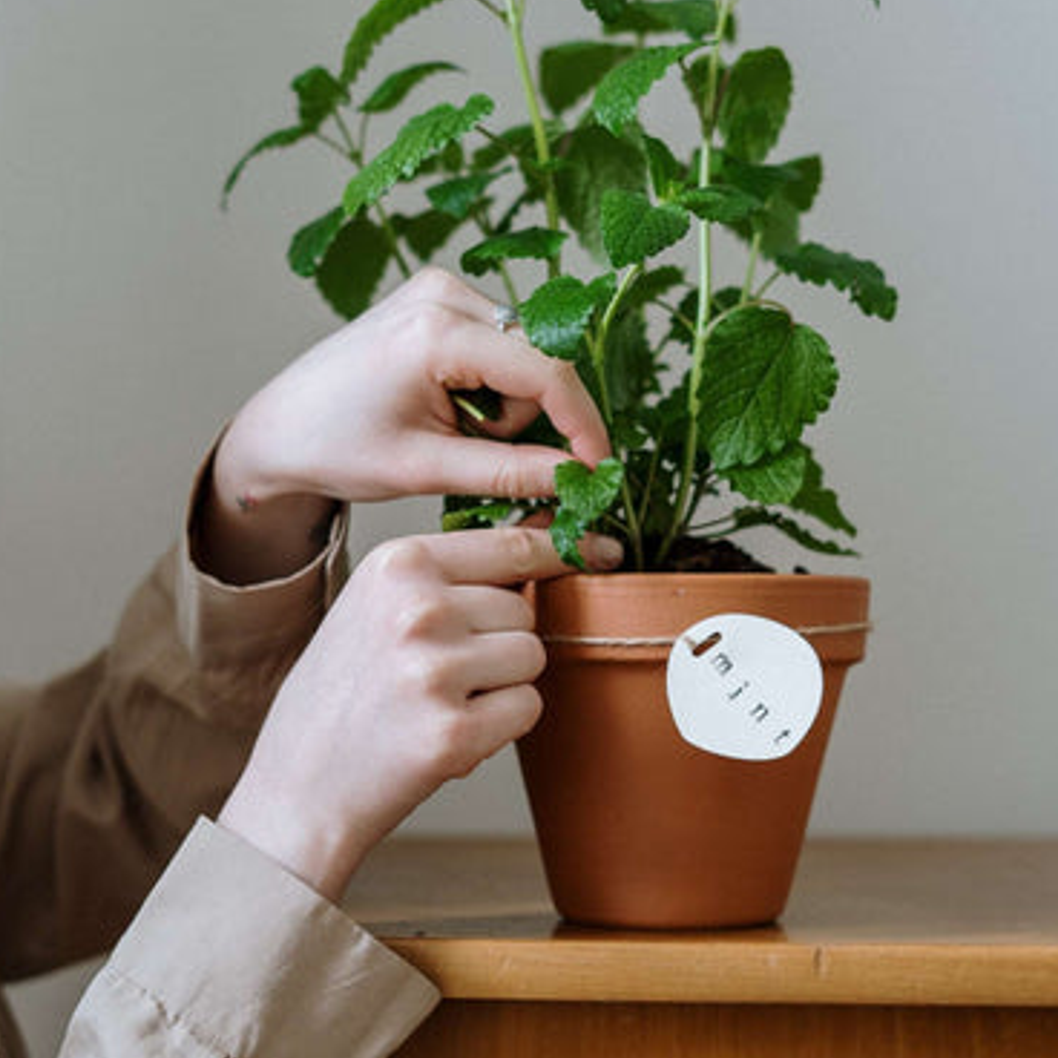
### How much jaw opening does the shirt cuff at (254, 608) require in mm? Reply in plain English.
The shirt cuff at (254, 608): about 86 mm.

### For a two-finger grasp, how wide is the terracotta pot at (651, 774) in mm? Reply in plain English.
I'd say 139 mm.

